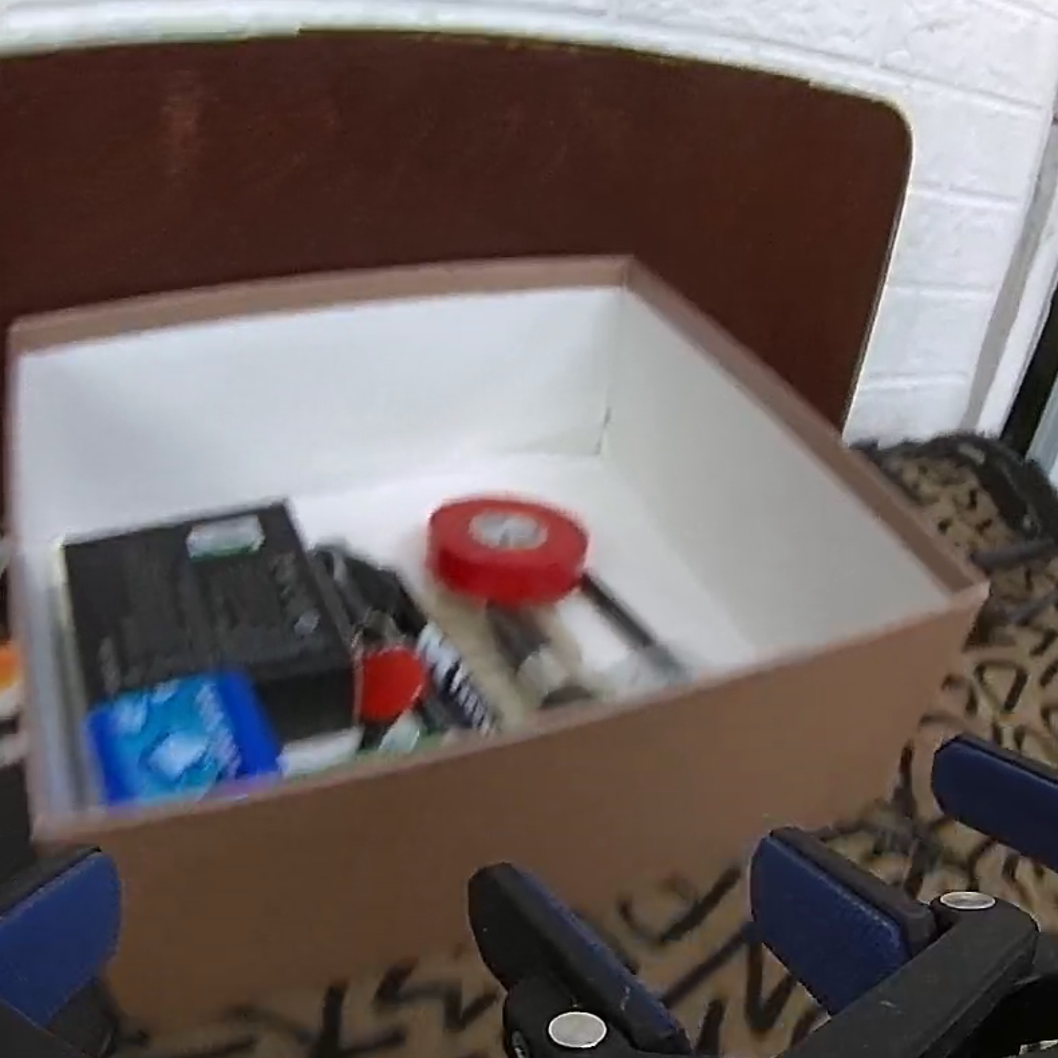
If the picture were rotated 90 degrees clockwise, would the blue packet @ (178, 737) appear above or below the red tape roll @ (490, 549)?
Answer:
above
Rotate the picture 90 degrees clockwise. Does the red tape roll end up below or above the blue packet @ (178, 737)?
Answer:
below
